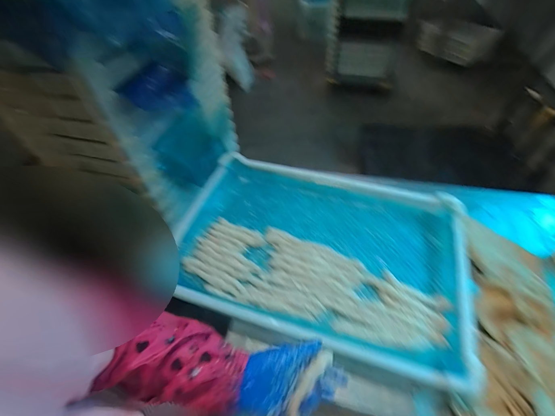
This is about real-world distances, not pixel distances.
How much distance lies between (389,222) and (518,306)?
0.265 meters

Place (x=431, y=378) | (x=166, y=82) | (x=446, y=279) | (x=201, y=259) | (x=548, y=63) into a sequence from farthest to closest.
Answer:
(x=548, y=63)
(x=166, y=82)
(x=201, y=259)
(x=446, y=279)
(x=431, y=378)

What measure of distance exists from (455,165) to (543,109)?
1.663 ft

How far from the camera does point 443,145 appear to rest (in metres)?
1.937

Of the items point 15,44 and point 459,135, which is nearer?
point 15,44

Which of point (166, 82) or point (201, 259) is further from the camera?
point (166, 82)

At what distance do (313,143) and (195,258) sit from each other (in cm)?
159.9

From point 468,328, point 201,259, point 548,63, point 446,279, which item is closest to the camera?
point 468,328

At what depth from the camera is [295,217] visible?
2.224 feet

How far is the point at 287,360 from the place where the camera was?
0.329 meters

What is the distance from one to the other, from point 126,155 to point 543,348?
944 millimetres

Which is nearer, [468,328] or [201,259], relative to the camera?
[468,328]

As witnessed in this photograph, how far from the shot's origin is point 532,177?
5.185ft

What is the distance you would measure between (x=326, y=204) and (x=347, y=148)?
1.529 meters

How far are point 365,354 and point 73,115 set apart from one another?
2.636ft

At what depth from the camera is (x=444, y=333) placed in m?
0.475

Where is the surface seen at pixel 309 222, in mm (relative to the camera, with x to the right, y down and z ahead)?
(77, 36, 666)

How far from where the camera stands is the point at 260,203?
0.694 m

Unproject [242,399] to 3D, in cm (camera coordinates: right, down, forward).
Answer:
(-3.9, 21.3, 30.3)

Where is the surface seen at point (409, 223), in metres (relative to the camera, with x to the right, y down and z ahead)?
(0.301, 0.035, 0.620)

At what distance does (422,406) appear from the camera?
0.426m

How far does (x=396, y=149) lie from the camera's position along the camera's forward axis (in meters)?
2.059

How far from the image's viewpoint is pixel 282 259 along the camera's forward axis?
1.887ft
